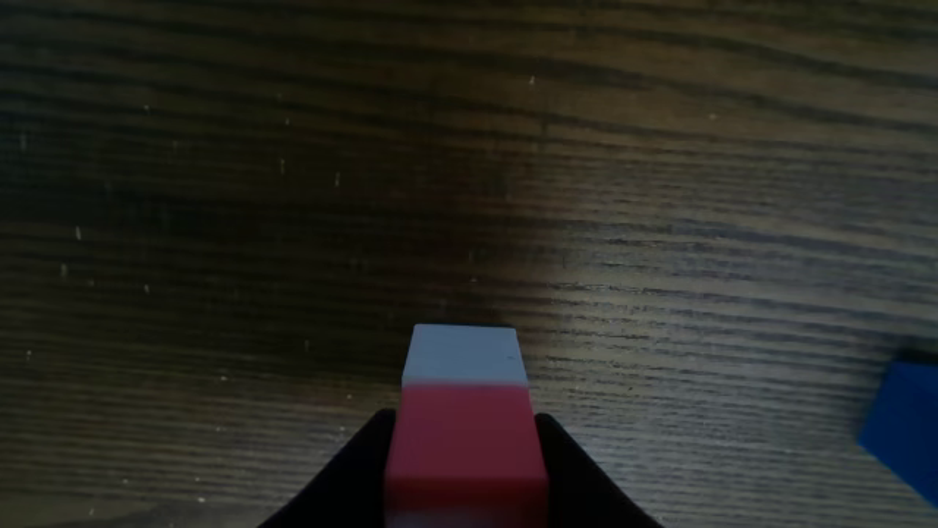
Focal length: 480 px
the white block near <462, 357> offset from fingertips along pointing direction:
1.3 centimeters
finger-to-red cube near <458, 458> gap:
2.8 centimeters
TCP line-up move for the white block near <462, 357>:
0.0 centimeters right, then 1.1 centimeters up
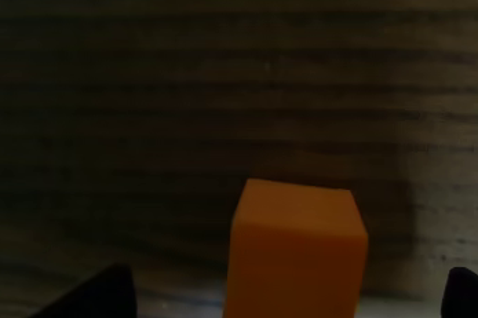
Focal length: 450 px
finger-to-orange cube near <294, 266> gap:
1.4 centimeters
